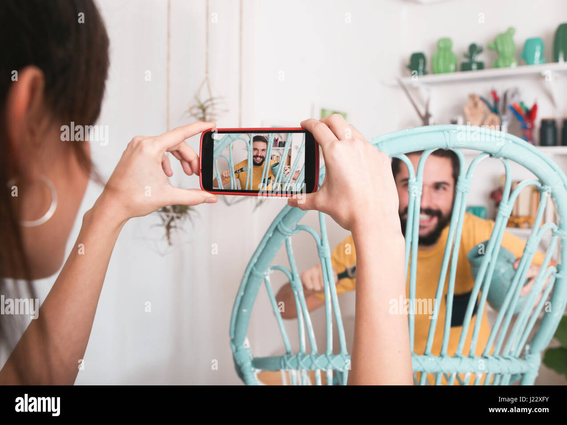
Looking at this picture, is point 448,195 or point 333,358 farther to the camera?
point 448,195

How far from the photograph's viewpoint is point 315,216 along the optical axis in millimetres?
1810

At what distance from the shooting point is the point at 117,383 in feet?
3.97

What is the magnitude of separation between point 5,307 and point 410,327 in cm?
53

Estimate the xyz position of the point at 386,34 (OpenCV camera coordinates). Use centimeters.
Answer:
(53, -92, 233)

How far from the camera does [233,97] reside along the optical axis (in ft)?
5.02

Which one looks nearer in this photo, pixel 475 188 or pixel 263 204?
pixel 263 204

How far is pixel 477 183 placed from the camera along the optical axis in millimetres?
2238

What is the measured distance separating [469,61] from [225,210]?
146 centimetres

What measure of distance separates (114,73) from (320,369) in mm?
901

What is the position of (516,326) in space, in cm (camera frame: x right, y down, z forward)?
(38, 19, 74)

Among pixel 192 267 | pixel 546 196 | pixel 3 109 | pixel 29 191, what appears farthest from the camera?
pixel 192 267

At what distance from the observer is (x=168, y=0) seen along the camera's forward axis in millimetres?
1283

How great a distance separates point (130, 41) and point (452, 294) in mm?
1013

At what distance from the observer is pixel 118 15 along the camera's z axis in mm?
1148

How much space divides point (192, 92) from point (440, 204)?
0.89 m

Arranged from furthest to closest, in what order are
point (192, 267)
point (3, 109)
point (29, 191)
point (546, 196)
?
1. point (192, 267)
2. point (29, 191)
3. point (546, 196)
4. point (3, 109)

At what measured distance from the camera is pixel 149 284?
4.28ft

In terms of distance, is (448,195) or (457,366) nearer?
(457,366)

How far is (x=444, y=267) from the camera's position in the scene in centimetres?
68

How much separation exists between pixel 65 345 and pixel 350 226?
441 millimetres

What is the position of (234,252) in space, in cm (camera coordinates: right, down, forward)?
(-17, 14, 155)

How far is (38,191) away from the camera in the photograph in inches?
36.8
